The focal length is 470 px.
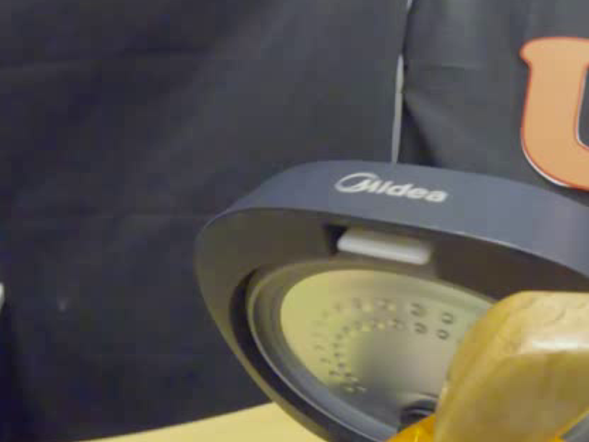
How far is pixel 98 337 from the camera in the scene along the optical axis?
1.042 metres

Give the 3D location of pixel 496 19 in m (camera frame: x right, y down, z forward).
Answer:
(0.365, -0.470, 0.766)

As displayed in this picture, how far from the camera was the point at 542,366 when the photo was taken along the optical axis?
65mm

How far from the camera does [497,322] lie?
77 millimetres

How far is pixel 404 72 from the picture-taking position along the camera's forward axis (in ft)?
3.259

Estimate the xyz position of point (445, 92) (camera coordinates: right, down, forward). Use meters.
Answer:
(0.294, -0.304, 0.868)

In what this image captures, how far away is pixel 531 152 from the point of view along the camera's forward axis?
697 millimetres

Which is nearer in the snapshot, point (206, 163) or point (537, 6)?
point (537, 6)

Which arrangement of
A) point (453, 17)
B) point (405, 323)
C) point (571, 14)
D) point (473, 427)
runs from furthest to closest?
point (453, 17) → point (571, 14) → point (405, 323) → point (473, 427)

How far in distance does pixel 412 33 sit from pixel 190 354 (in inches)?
40.53

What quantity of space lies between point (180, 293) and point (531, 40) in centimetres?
98.8

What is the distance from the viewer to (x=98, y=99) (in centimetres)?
98.5

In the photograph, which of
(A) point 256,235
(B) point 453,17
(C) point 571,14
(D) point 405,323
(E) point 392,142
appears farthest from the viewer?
(E) point 392,142

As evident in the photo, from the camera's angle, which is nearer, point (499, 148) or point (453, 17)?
point (499, 148)

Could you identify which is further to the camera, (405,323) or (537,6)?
(537,6)

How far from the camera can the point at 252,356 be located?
8.74 inches

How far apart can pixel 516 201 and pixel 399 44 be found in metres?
0.979

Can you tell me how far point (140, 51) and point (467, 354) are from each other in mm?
1125

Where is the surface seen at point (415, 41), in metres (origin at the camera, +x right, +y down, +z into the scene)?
(0.248, -0.472, 0.954)

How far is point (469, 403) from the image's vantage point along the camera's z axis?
0.251ft

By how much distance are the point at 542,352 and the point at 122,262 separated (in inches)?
43.24

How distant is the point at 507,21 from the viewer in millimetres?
745

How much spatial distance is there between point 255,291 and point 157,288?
0.957 m
